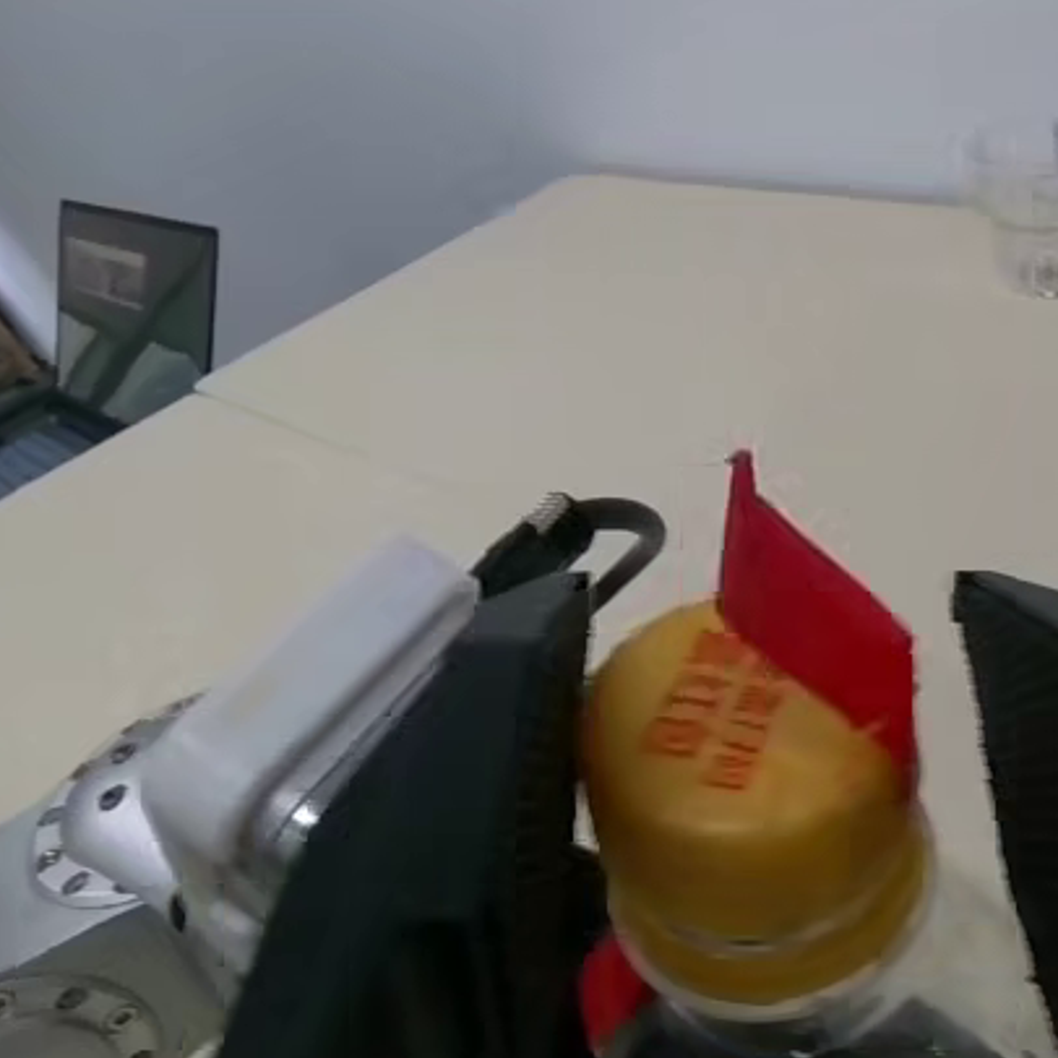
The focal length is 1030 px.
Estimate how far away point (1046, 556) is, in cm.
40.4
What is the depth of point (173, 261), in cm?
92.0
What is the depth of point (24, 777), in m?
0.414
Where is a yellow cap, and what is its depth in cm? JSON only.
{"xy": [762, 832], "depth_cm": 8.0}
